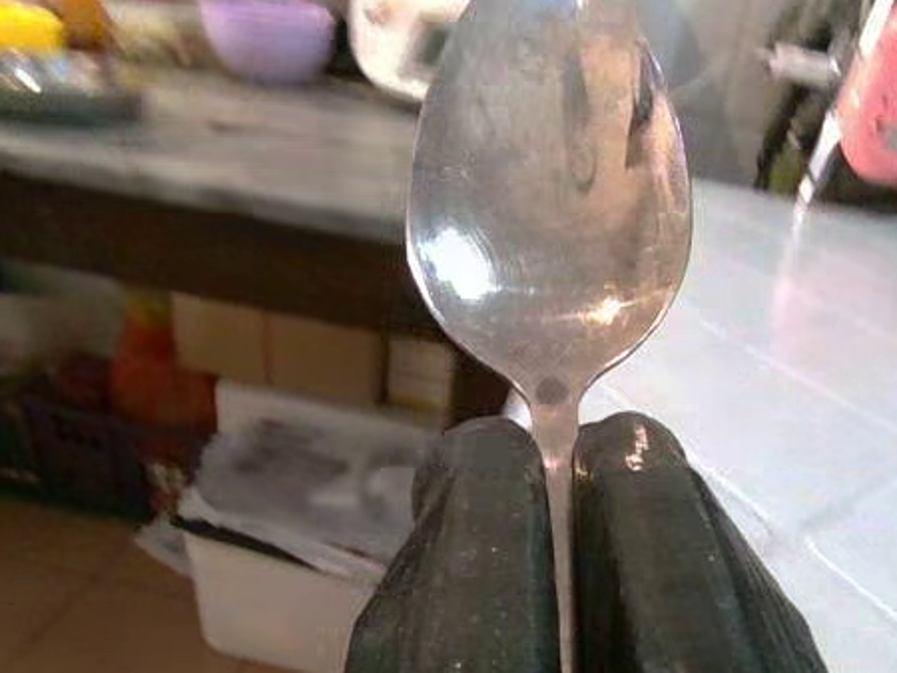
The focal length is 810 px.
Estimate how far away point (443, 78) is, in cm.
12.0
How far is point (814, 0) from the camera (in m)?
0.891
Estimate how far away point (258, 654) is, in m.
1.088
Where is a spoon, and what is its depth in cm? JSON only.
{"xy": [551, 178], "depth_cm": 11.8}
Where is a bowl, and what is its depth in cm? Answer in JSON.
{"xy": [272, 38], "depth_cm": 87.6}
